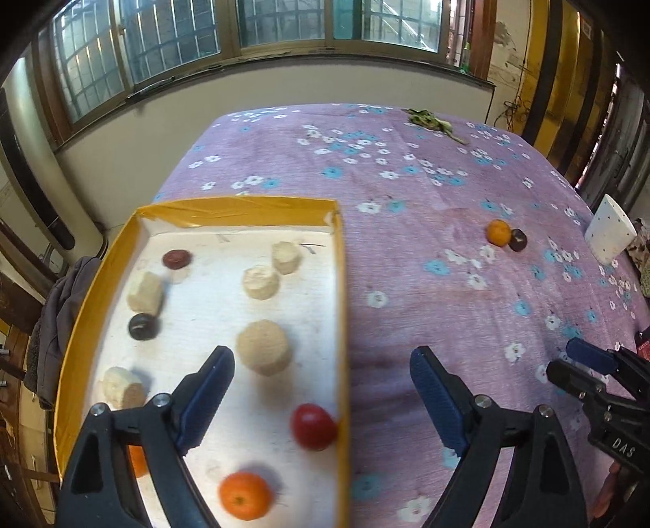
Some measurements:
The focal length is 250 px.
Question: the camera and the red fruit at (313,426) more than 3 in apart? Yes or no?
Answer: Yes

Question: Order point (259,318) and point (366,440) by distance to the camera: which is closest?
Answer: Point (366,440)

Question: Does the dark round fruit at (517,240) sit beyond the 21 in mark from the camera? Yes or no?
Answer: No

